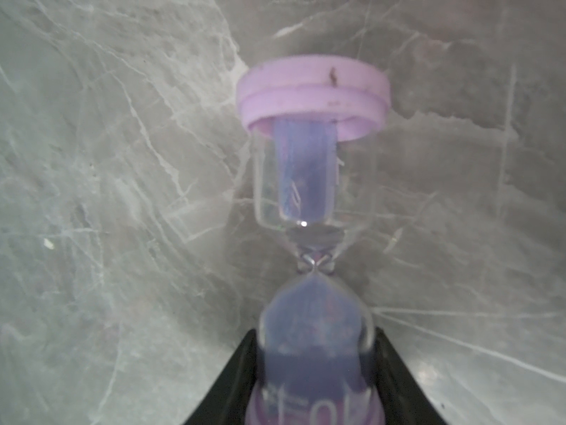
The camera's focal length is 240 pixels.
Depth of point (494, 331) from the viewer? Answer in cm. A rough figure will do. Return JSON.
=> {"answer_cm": 9}
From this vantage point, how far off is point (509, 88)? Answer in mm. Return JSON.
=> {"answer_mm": 76}
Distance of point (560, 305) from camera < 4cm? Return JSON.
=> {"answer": false}
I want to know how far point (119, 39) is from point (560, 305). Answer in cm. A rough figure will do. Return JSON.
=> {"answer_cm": 20}
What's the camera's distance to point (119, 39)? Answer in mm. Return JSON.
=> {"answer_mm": 102}
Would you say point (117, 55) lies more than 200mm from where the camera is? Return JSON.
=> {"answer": false}
